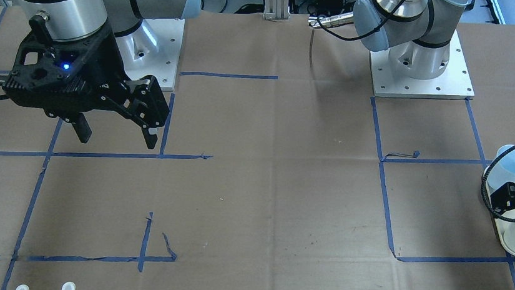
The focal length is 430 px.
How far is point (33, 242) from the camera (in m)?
0.846
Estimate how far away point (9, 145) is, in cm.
95.1
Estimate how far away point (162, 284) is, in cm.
82.3
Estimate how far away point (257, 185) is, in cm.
93.6
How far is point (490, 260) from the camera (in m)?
0.872
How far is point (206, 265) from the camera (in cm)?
83.9
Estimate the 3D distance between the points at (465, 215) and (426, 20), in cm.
42.6
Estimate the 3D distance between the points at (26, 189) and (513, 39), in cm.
127.2
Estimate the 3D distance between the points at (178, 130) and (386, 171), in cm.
48.1
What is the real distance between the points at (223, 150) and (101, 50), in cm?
51.7
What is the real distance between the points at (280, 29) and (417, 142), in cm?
48.1
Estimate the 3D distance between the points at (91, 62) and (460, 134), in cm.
82.3
